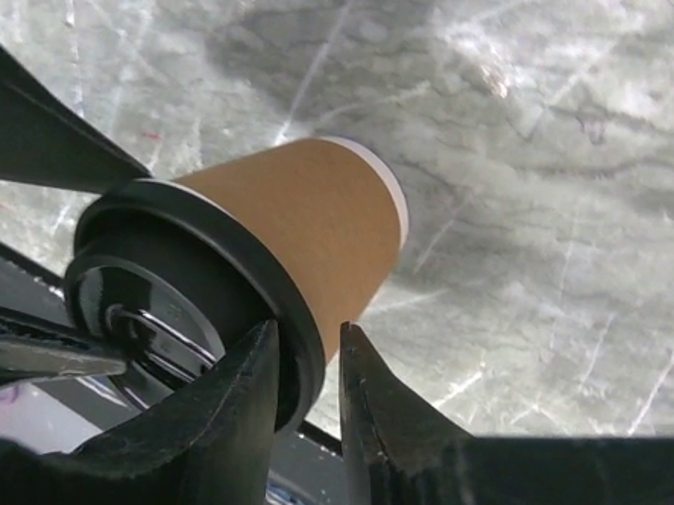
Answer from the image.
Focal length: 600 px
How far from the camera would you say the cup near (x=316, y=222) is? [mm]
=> Estimated at 177mm.
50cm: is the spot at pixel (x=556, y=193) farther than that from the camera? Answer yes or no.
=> No.
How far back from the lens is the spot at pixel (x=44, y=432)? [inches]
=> Roughly 20.0in from the viewpoint.
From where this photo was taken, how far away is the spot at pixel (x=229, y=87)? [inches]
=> Its depth is about 9.7in.
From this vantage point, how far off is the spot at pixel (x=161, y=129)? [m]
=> 0.278m from the camera.
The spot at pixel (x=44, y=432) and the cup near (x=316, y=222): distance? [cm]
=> Straight line: 44.5cm.
